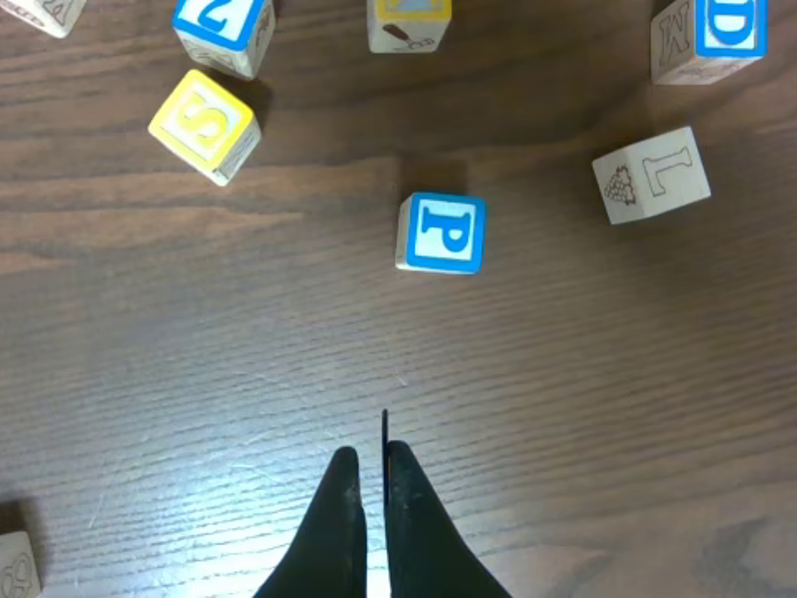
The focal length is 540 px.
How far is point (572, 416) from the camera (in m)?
0.246
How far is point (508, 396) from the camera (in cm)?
24.4
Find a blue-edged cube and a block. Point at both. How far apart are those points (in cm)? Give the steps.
Blue-edged cube: at (709, 32), depth ≈ 21.6 cm
Block: at (205, 125), depth ≈ 20.2 cm
Gap across the image ≈ 20.5 cm
Depth gap = 21.6 − 20.2 = 1.4 cm
Total distance = √(gap across the image² + depth gap²) = √(20.5² + 1.4²) = 20.5 cm
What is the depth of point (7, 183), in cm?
22.6
